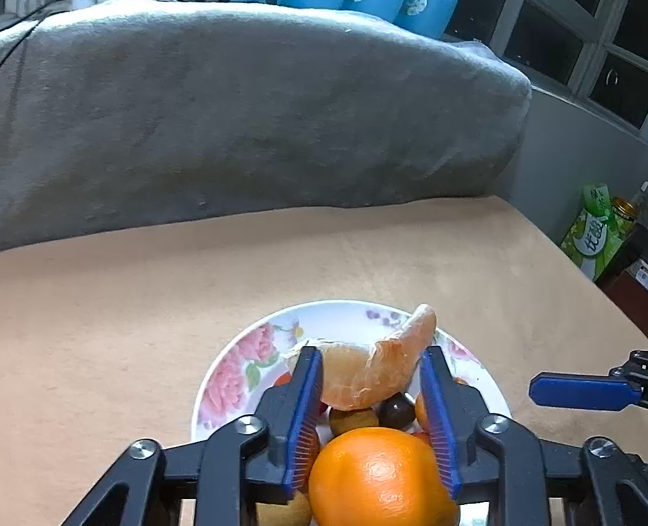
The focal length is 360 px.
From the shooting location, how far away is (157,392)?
0.195 meters

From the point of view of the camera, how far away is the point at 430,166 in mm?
383

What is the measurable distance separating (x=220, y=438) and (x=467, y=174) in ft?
1.364

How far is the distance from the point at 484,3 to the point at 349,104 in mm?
1224

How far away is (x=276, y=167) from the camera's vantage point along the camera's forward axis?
0.319m

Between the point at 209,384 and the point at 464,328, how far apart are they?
199 millimetres

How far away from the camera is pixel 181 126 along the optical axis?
257 millimetres

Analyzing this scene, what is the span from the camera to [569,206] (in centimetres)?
60.4

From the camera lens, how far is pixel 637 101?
1151 mm

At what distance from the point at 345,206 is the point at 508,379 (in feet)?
0.781

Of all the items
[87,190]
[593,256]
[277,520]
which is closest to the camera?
[277,520]

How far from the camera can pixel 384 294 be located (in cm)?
29.0

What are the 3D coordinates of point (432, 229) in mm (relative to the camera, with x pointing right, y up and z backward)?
(116, 37, -375)

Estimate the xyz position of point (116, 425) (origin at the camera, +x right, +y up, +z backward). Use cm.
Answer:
(-12.6, -9.4, -17.2)

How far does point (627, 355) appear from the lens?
0.855 ft

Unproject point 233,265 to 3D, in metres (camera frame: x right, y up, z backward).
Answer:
(-0.074, -0.002, -0.288)

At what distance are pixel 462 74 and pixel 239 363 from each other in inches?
13.14

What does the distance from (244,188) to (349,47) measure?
0.156m

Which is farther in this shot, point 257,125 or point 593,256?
point 593,256

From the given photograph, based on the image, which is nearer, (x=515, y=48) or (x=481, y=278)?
(x=481, y=278)

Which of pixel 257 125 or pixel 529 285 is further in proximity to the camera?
pixel 529 285

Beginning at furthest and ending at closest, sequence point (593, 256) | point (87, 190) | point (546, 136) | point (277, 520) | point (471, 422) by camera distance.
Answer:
point (593, 256)
point (546, 136)
point (87, 190)
point (277, 520)
point (471, 422)

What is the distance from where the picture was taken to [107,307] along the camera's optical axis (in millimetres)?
230
